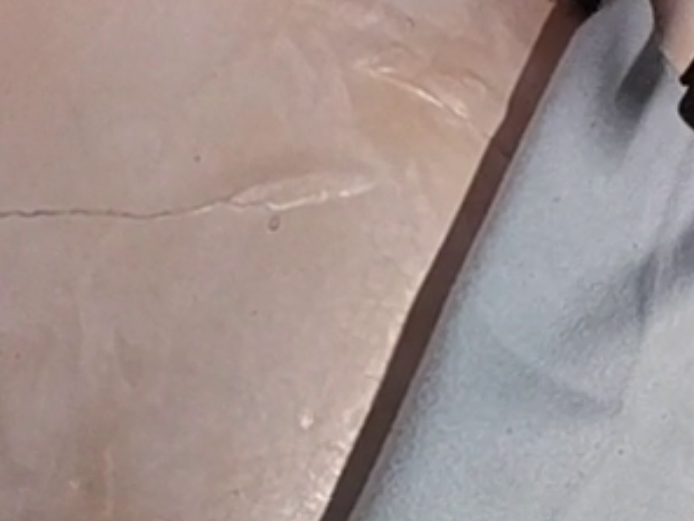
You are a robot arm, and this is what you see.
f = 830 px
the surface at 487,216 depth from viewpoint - 126mm
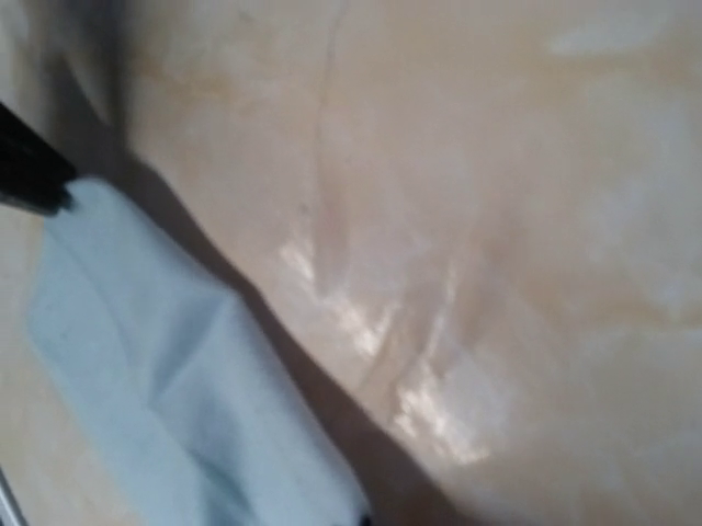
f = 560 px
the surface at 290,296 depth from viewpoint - 113mm
